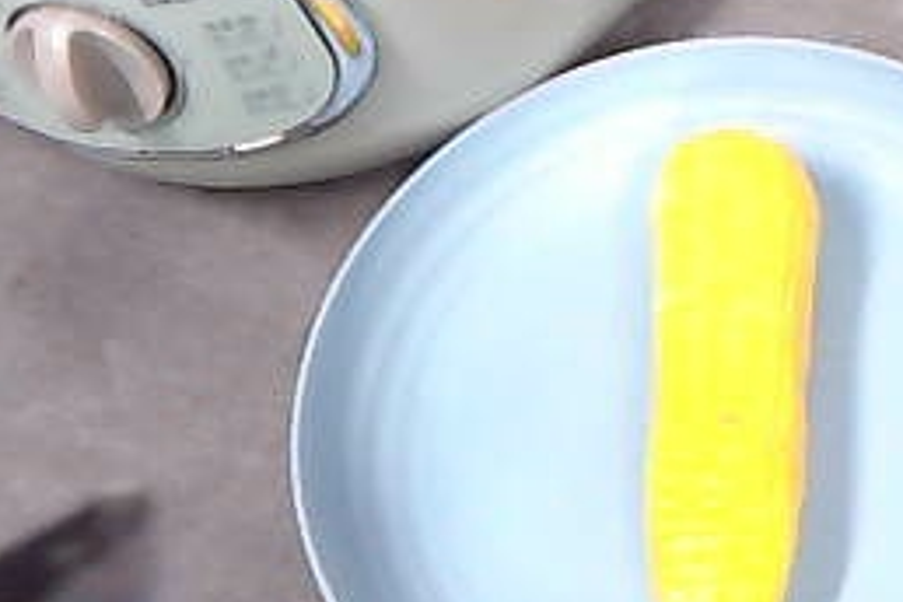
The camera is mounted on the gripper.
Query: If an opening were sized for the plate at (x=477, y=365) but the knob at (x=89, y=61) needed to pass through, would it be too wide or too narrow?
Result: too wide
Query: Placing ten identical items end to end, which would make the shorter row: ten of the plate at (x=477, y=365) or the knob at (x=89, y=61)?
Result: the knob
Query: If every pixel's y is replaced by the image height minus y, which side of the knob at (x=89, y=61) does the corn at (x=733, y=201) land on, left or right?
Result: right
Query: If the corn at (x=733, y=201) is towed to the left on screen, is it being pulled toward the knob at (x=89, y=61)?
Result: yes
